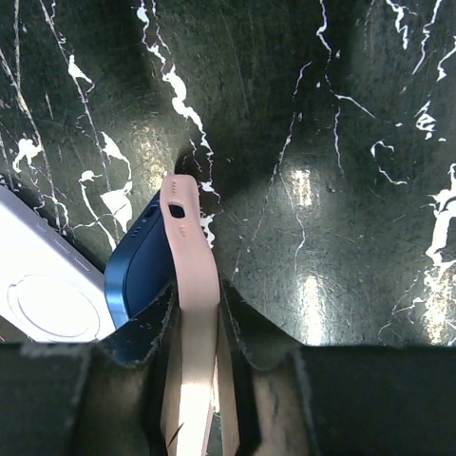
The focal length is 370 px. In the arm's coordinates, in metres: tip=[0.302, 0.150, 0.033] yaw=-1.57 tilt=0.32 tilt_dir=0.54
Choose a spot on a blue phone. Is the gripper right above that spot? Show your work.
Blue phone: pixel (134, 275)
Going straight down, the gripper lands at: (211, 229)
Offset right in the picture ≈ -0.014 m
Offset up in the picture ≈ 0.023 m, ignoring height (the point only appears below the landing spot because of the viewpoint)
Picture right, in the arm's axes = (cos(yaw), sin(yaw)) = (cos(-1.57), sin(-1.57)) = (0.001, -1.000)
Picture up, in the arm's axes = (-sin(yaw), cos(yaw)) = (1.000, 0.001)
Move = offset right × picture right + offset up × picture up = -0.014 × (0.001, -1.000) + 0.023 × (1.000, 0.001) = (0.023, 0.014) m
Goal = tip + move = (0.302, 0.150) + (0.023, 0.014) = (0.325, 0.164) m
Distance to move = √(0.023² + 0.014²) = 0.027 m
Lined up (within 0.02 m)? 0.027 ≥ 0.02, so no
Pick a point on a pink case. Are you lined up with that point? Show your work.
Pink case: pixel (189, 256)
Going straight down, the gripper lands at: (211, 229)
Offset right in the picture ≈ 0.003 m
Offset up in the picture ≈ 0.032 m, ignoring height (the point only appears below the landing spot because of the viewpoint)
Picture right, in the arm's axes = (cos(yaw), sin(yaw)) = (cos(-1.57), sin(-1.57)) = (0.001, -1.000)
Picture up, in the arm's axes = (-sin(yaw), cos(yaw)) = (1.000, 0.001)
Move = offset right × picture right + offset up × picture up = 0.003 × (0.001, -1.000) + 0.032 × (1.000, 0.001) = (0.032, -0.003) m
Goal = tip + move = (0.302, 0.150) + (0.032, -0.003) = (0.334, 0.147) m
Distance to move = √(0.032² + (-0.003)²) = 0.032 m
Lined up (within 0.02 m)? 0.032 ≥ 0.02, so no
